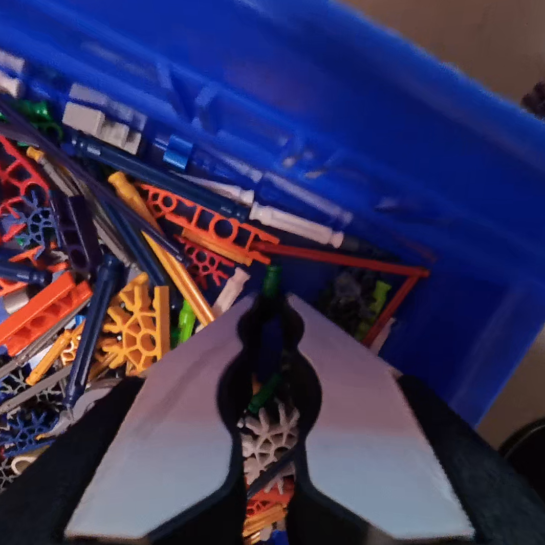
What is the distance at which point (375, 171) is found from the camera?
75 millimetres

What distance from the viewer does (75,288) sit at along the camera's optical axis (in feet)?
0.460

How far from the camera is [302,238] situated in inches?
5.89

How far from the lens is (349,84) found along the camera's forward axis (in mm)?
54

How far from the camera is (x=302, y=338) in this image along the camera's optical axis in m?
0.108

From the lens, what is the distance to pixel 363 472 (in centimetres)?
6.7

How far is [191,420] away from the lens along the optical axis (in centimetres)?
7.9

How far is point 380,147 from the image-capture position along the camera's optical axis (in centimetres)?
6.6

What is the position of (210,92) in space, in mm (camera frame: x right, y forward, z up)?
(-10, 71, 27)

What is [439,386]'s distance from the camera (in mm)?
119
